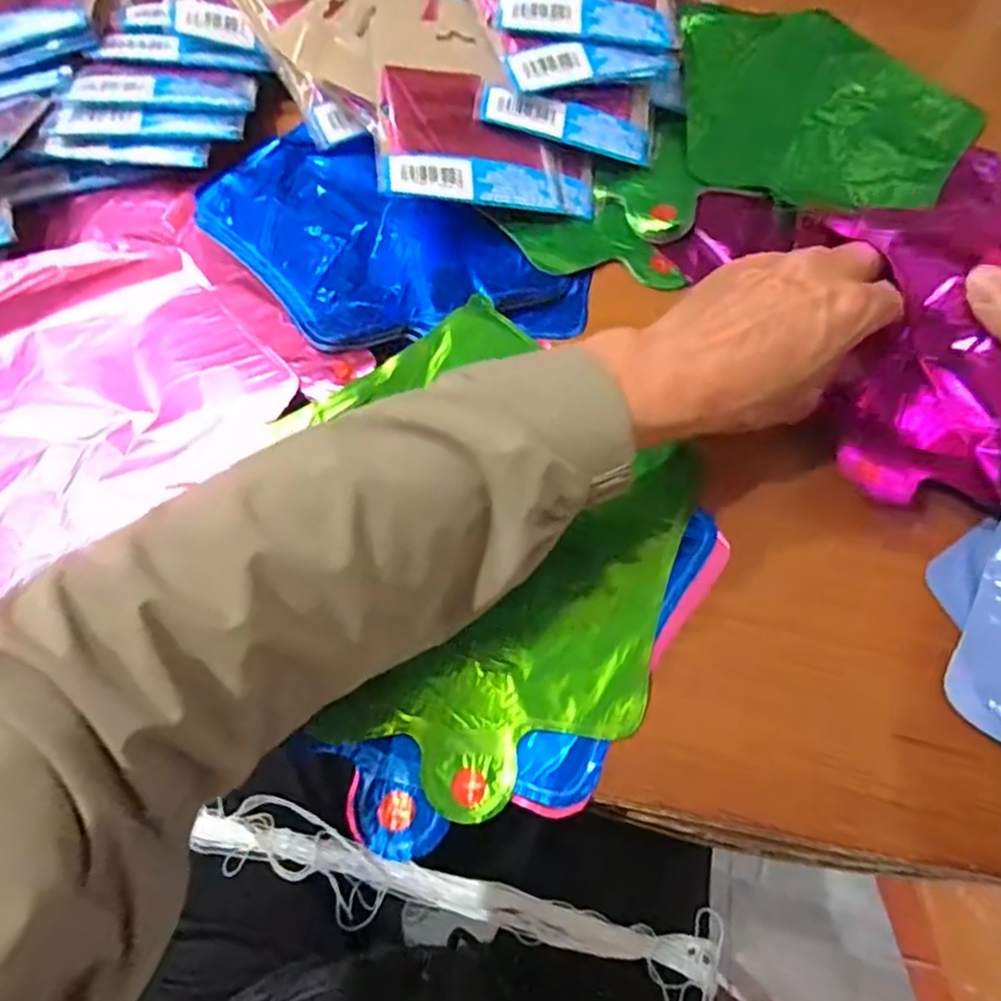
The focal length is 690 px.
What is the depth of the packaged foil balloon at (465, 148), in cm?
44.5
